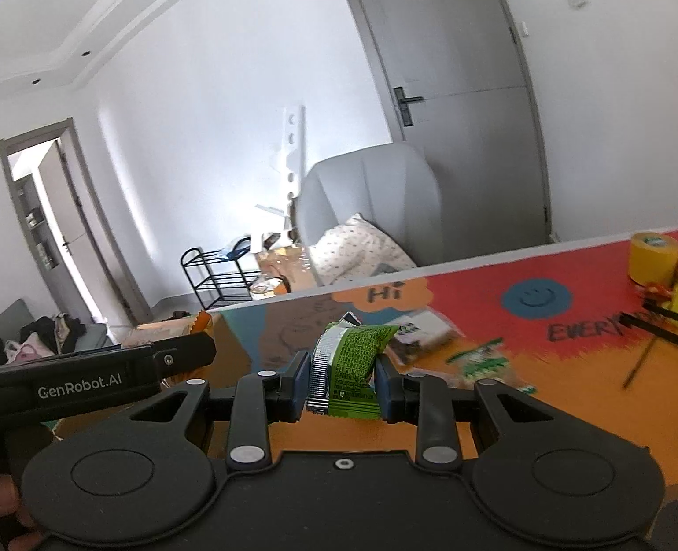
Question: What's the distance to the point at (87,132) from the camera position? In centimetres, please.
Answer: 212.9 centimetres

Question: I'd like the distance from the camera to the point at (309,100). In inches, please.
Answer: 70.7 inches

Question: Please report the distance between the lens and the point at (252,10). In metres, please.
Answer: 1.560 metres

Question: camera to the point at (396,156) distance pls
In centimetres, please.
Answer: 101.4 centimetres

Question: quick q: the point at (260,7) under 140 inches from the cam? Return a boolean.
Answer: true

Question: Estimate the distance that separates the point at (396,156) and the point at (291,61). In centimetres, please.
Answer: 124.5 centimetres

